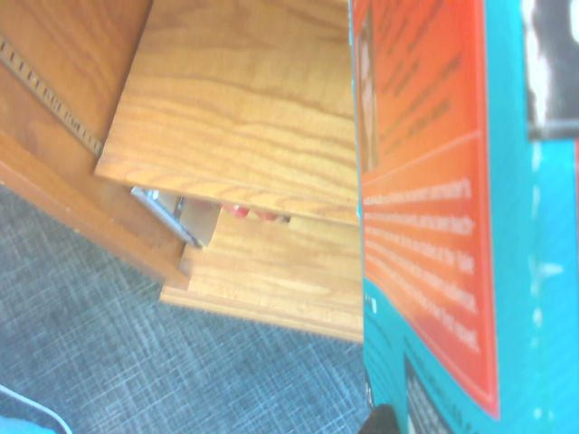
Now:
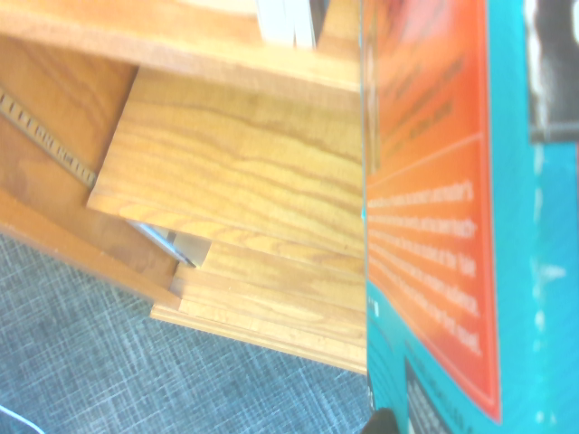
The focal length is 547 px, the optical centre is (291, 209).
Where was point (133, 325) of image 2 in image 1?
[143, 311]
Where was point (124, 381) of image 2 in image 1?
[137, 364]
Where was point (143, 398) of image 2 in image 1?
[157, 380]
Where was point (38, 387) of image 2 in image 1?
[53, 374]
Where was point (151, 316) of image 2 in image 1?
[161, 299]
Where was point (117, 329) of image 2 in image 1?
[127, 315]
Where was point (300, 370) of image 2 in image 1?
[310, 345]
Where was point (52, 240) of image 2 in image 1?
[65, 200]
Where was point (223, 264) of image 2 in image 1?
[229, 243]
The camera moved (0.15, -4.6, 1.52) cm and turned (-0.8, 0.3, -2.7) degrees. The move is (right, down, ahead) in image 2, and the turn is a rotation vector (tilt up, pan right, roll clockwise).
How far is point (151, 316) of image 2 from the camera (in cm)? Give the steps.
In image 1: (161, 299)
Lens distortion: small
Without the rotation = (161, 299) rotated by (0.8, -0.3, 2.7) degrees = (154, 285)
Parallax in y = 285 - 316 = -31 px
Pixels from centre = 285 - 209 = 76 px
Depth = (focal length * move down - pixels from centre * move ahead) / parallax = (547 * (-4.6) - 76 * 1.52) / (-31) = (-2516.2 - 115.52) / (-31) = -2631.72 / (-31) = 84.9 cm
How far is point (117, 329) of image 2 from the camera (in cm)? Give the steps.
In image 1: (127, 315)
Lens distortion: small
Without the rotation = (127, 315) rotated by (0.8, -0.3, 2.7) degrees = (120, 299)
Parallax in y = 299 - 329 = -30 px
Pixels from centre = 299 - 209 = 90 px
Depth = (focal length * move down - pixels from centre * move ahead) / parallax = (547 * (-4.6) - 90 * 1.52) / (-30) = (-2516.2 - 136.8) / (-30) = -2653 / (-30) = 88.4 cm
